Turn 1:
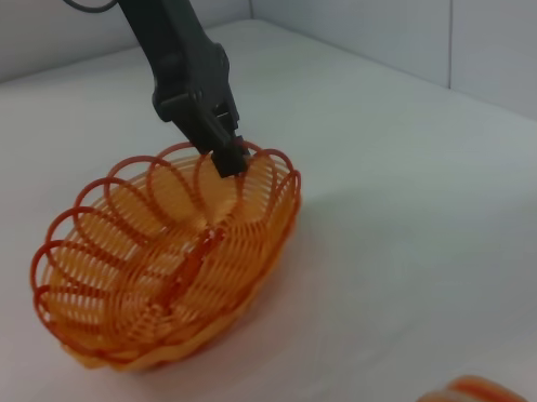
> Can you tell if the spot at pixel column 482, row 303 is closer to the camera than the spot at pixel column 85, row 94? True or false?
True.
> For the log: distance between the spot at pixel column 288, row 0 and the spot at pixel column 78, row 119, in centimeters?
~32.9 cm.
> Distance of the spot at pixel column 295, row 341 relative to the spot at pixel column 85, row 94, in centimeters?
~46.2 cm.
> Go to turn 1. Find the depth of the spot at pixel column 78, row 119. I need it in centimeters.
~64.4 cm.
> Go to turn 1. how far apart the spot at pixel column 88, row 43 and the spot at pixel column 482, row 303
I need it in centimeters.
~63.9 cm.
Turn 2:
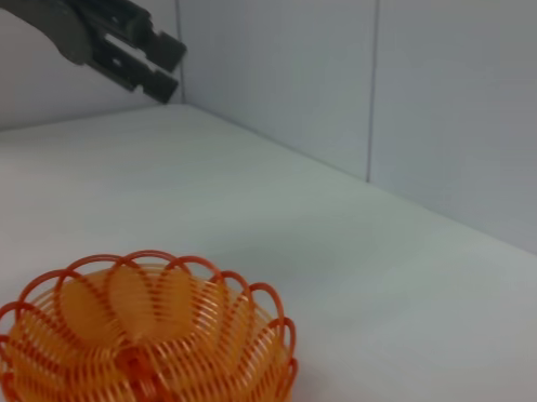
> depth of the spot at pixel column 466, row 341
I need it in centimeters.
~38.8 cm.
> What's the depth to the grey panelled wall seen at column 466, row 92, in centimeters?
~49.9 cm.
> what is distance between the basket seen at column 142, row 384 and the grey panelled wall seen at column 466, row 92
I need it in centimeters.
~32.0 cm.
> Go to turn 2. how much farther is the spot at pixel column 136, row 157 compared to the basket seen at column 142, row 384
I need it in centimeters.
~37.2 cm.
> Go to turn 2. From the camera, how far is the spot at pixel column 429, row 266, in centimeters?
~47.3 cm.
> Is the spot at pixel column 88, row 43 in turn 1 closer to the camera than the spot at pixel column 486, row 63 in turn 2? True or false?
False.
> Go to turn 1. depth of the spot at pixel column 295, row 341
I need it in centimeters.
~33.6 cm.
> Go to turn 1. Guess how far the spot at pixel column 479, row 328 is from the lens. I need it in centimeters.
~32.6 cm.
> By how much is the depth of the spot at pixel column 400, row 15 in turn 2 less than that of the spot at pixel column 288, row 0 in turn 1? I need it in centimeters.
29.1 cm.
